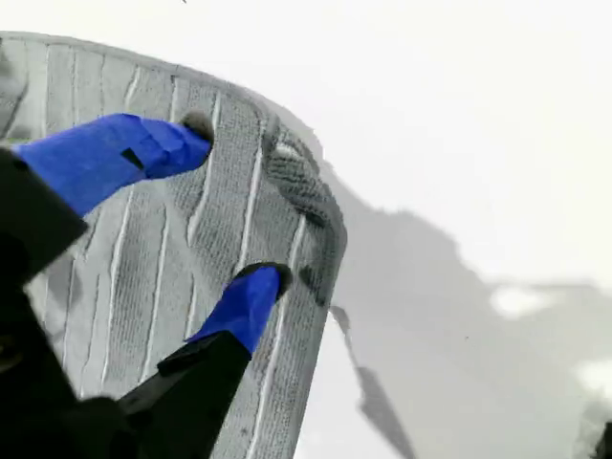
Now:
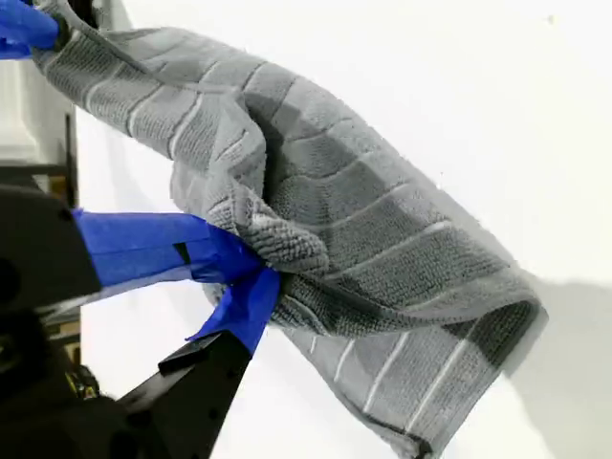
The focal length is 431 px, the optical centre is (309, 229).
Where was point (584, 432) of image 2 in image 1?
out of view
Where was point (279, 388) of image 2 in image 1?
out of view
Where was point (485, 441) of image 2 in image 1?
out of view
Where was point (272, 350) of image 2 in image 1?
out of view
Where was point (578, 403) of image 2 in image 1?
out of view
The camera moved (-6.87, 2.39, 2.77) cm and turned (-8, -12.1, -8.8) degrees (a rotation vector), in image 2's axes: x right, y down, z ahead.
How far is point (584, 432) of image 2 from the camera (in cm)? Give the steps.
In image 1: out of view, so can't triangulate
Depth ≈ 16.3 cm
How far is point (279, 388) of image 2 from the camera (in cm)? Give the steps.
In image 1: out of view, so can't triangulate
Depth ≈ 31.6 cm
